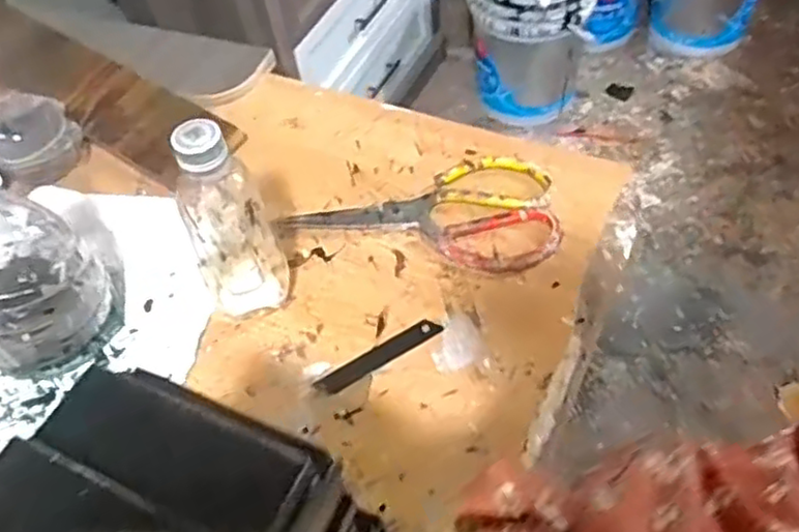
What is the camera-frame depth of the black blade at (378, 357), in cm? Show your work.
Edges: (318, 391), (436, 322)
Physical span across the view: about 10.0 cm
Span in pixels = sqrt((436 - 318)^2 + (391 - 322)^2) = 137 px
Focal length: about 700 px
Depth = focal length * physical span / span in pixels = 700 * 10.0 / 137 = 51.1 cm
